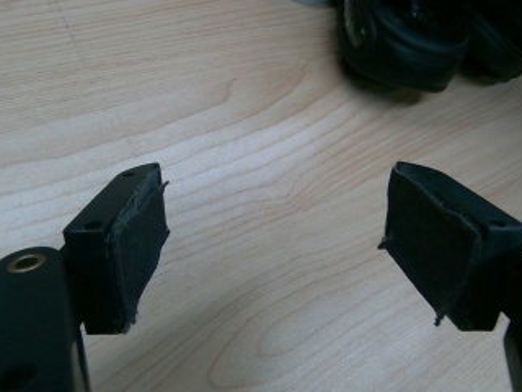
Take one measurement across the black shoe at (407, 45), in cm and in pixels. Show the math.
True size ~ 7.0 cm
Opposite edges: (340, 45), (465, 45)
Size in the image = 465 - 340 = 125 px
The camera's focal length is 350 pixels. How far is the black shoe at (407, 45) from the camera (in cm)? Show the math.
Distance = focal length * true size / size in the image = 350 * 7.0 / 125 = 19.6 cm
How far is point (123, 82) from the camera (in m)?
0.18
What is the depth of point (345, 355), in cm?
14.4
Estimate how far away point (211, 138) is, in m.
0.18
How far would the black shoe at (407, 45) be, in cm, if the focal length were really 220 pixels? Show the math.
Distance = focal length * true size / size in the image = 220 * 7.0 / 125 = 12.3 cm
